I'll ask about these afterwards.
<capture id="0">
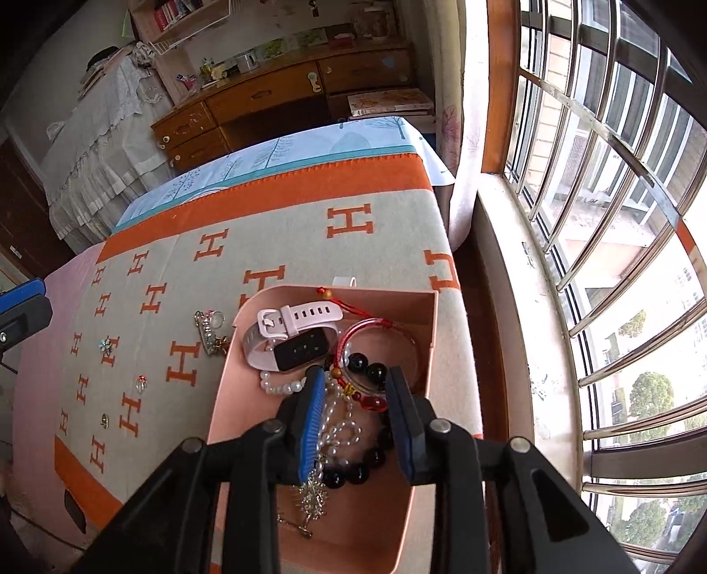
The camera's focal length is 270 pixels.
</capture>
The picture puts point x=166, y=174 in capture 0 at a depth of 41.7 inches.
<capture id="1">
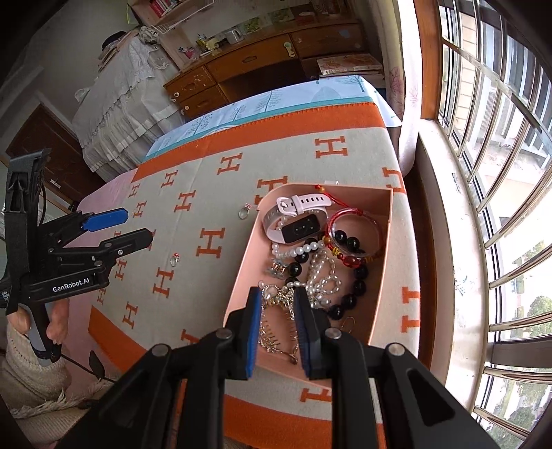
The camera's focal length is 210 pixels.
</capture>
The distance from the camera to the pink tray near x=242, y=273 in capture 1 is 7.8 inches.
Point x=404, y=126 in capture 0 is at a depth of 14.0 inches.
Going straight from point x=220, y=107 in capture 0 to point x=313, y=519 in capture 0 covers 50.6 inches.
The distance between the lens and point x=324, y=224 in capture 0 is 10.6 inches.
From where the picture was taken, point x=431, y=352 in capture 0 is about 5.5 inches away.
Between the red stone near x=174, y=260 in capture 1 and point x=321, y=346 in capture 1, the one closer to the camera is point x=321, y=346 in capture 1.
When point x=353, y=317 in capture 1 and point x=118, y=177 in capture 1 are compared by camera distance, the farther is point x=118, y=177 in capture 1.
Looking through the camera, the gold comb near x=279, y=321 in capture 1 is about 7.8 inches away.
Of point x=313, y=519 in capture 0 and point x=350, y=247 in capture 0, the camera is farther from point x=350, y=247 in capture 0.
